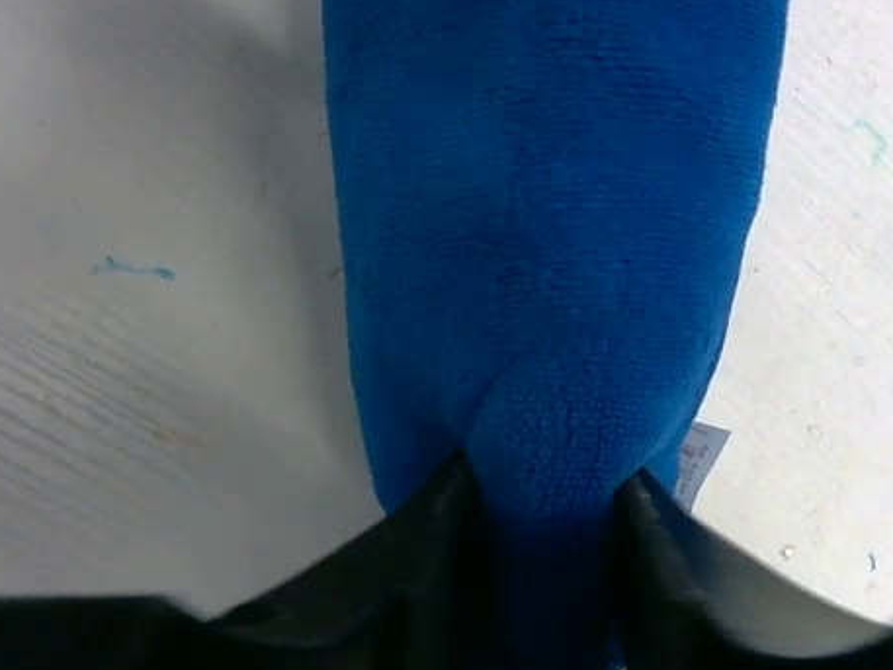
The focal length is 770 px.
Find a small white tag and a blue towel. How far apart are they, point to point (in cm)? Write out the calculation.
Small white tag: pixel (702, 461), depth ≈ 21.1 cm
Blue towel: pixel (555, 67), depth ≈ 11.8 cm
Difference in the image plane ≈ 8.1 cm
Depth difference = 21.1 − 11.8 = 9.3 cm
Straight-line distance = √(difference in the image plane² + depth difference²) = √(8.1² + 9.3²) = 12.3 cm
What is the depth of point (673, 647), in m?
0.085
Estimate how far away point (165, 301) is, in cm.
16.7
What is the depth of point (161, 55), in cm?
16.4
